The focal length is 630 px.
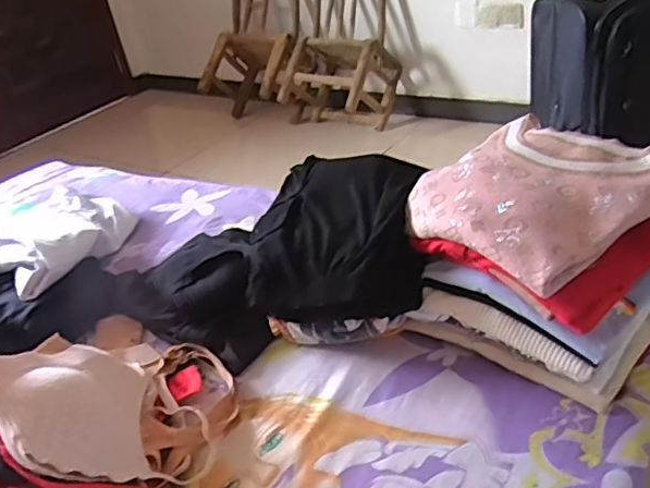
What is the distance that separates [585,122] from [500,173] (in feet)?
1.78

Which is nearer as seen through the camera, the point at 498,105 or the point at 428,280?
the point at 428,280

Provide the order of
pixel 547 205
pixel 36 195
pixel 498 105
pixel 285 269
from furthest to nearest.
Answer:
pixel 498 105 → pixel 36 195 → pixel 285 269 → pixel 547 205

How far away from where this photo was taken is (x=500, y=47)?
7.605 feet

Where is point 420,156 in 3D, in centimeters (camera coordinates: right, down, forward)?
(44.4, -40.5, 289.2)

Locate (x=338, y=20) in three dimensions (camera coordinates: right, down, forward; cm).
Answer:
(5.4, -91.1, 255.6)

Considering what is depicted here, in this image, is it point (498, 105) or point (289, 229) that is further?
point (498, 105)

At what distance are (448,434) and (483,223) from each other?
228 mm

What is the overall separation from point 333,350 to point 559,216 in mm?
338

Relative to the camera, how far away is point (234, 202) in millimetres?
1170

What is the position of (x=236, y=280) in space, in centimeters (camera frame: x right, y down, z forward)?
(-12.4, 5.1, 88.9)

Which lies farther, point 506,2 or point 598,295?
point 506,2

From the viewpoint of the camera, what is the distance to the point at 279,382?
0.78 m

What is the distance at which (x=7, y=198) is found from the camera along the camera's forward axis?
4.343 ft

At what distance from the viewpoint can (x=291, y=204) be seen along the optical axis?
815 millimetres

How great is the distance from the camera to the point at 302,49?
8.848 ft

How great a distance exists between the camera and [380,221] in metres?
0.72

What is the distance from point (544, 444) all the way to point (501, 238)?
220mm

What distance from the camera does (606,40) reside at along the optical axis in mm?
1035

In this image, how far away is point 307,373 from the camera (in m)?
0.78

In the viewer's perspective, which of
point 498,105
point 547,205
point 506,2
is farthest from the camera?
point 498,105

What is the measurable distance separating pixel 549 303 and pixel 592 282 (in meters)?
0.06

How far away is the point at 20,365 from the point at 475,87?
2183 mm
